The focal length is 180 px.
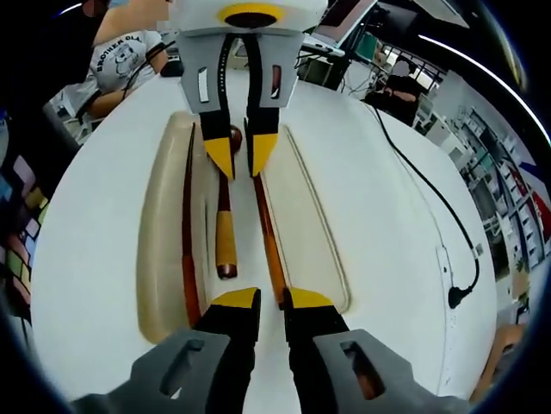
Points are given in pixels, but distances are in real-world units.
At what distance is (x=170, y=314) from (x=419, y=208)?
0.352m

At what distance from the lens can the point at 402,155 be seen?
284 mm

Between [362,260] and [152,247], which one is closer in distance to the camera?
[152,247]

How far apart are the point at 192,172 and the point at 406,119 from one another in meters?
2.275

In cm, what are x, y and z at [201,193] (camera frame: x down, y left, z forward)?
(-1.2, 6.6, 15.6)

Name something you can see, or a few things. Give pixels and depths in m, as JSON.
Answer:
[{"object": "glossy white table", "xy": [387, 259], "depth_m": 0.164}, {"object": "cream cutlery case", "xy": [160, 259], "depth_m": 0.117}]

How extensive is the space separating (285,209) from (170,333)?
0.145 m

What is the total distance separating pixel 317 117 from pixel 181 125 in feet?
0.722

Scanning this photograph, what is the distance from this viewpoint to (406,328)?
0.123m

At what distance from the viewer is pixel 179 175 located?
0.160 m

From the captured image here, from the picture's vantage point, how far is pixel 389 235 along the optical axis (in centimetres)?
18.2

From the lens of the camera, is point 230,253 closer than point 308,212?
Yes

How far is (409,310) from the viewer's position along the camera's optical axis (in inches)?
5.32

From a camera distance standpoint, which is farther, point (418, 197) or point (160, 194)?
point (418, 197)

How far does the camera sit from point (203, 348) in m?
0.046

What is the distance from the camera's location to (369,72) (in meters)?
1.250

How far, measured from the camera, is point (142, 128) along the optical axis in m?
0.186

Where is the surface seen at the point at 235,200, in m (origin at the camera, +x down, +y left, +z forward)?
(-0.005, 0.035, 0.161)
